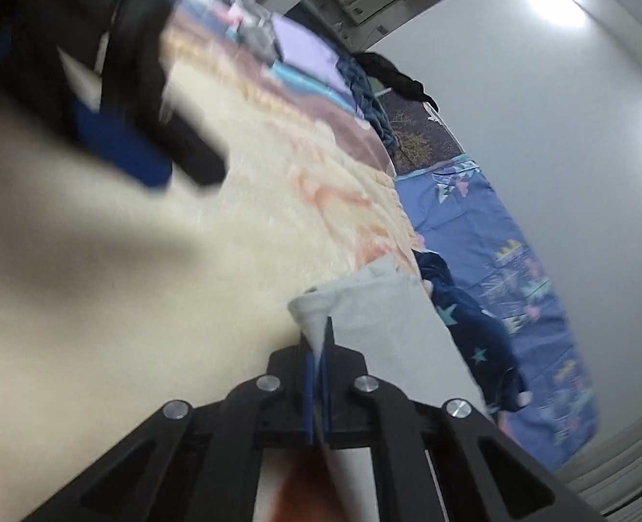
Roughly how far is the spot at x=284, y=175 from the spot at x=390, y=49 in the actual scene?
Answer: ~1779 mm.
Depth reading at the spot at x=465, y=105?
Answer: ~1201 mm.
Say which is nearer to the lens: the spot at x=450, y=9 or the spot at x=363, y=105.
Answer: The spot at x=363, y=105.
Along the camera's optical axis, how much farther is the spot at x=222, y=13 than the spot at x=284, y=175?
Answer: ~134 mm.
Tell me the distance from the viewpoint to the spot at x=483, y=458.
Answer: ~48 mm.
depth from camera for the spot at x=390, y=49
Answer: ~1443 mm.
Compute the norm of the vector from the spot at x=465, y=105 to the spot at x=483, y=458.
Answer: ~1566 mm.
